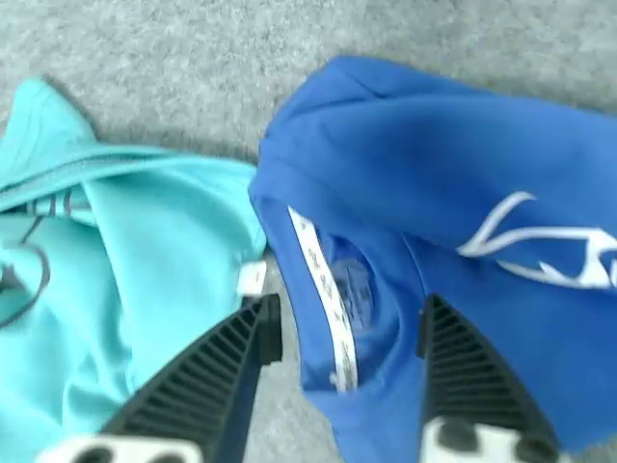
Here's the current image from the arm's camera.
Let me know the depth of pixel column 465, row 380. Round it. Its depth is about 0.09 m.
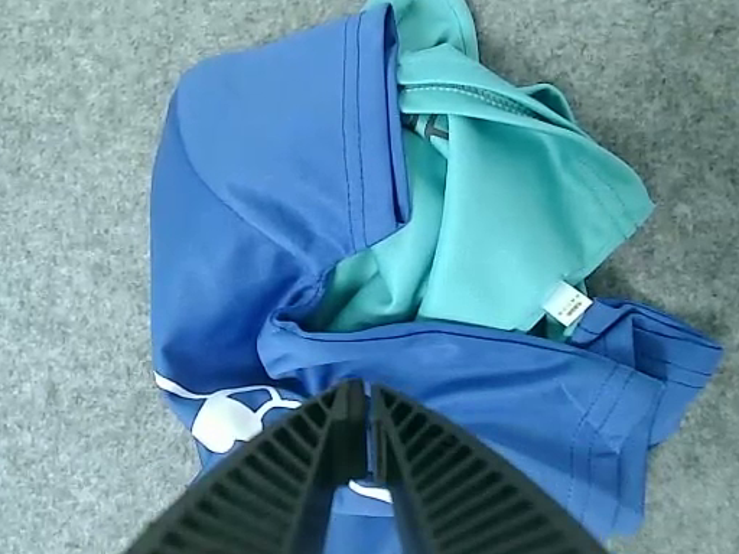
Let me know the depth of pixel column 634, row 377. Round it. Its depth is about 0.23 m.
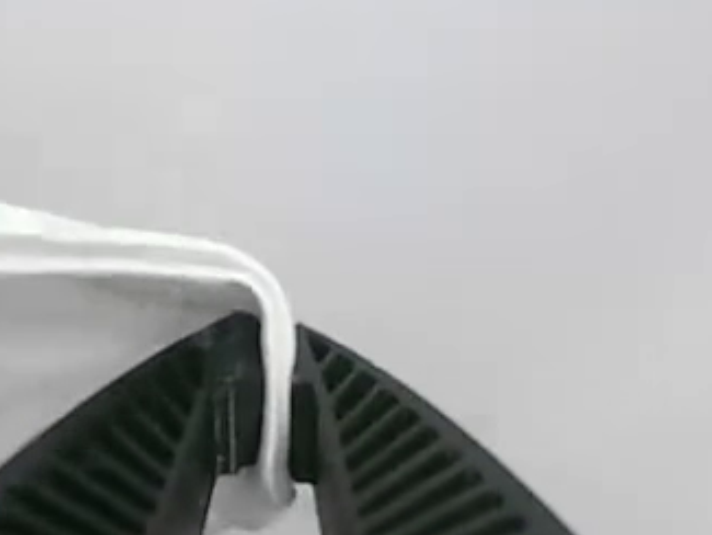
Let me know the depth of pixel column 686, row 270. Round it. Its depth is about 0.42 m.
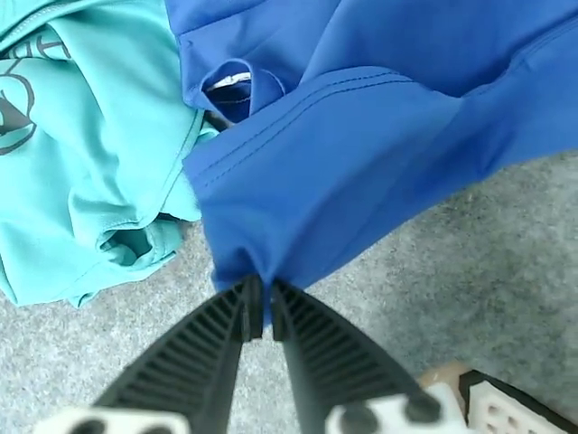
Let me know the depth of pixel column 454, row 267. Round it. Its depth is about 0.21 m.
